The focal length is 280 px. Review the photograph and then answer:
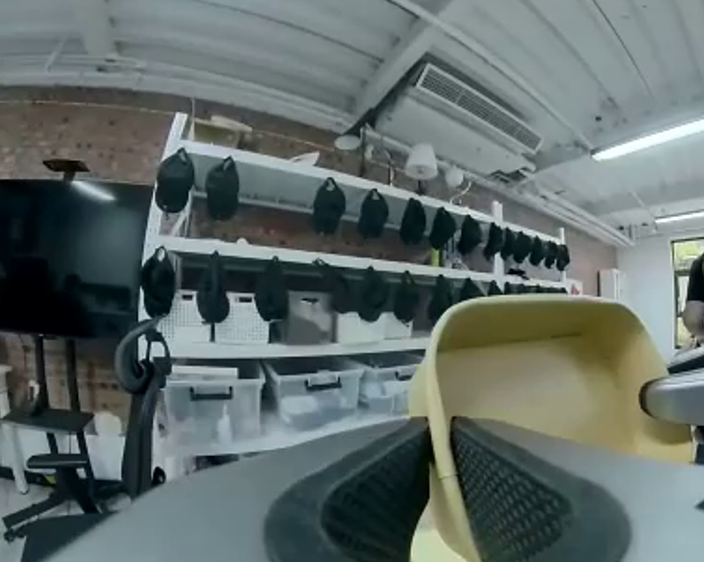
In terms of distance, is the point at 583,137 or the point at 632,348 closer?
the point at 632,348

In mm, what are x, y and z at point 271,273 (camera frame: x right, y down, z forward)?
(-349, -32, 1263)

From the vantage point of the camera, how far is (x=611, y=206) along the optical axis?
9.872 feet

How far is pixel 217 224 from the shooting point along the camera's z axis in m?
1.834

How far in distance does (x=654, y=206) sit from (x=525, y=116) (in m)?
2.707

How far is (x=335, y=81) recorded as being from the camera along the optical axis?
2035 millimetres

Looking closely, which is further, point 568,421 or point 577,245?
point 577,245

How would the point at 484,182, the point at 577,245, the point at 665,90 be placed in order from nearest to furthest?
the point at 665,90, the point at 484,182, the point at 577,245

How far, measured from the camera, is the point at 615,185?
2.624 meters

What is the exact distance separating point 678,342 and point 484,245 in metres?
4.736

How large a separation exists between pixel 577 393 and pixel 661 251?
6.225 metres

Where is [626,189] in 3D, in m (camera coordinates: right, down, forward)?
(3.690, -1.322, 2.611)

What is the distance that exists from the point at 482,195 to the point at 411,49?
5.759 ft

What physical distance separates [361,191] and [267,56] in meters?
1.388

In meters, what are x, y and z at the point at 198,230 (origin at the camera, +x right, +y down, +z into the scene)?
(-0.984, -0.310, 1.795)

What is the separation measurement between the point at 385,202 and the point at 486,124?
1178 millimetres

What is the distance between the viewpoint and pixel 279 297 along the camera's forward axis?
1250 mm

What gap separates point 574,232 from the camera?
3424 mm

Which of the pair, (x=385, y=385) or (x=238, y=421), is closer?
(x=238, y=421)

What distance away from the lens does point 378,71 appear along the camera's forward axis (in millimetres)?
1809

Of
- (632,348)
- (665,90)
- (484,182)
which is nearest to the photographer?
(632,348)

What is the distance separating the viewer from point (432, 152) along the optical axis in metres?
1.683

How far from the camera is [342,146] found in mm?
1676
